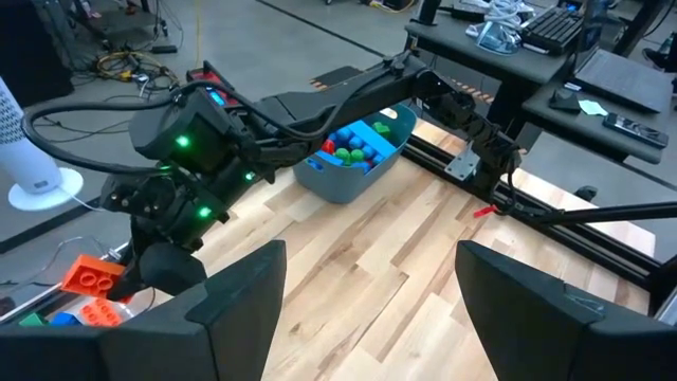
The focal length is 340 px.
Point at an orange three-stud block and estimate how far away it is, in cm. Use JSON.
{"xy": [92, 275], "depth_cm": 34.8}
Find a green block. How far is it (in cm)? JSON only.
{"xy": [355, 155], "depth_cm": 72.0}
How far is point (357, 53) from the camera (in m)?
3.301
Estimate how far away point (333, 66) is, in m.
3.063
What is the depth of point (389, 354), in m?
0.507
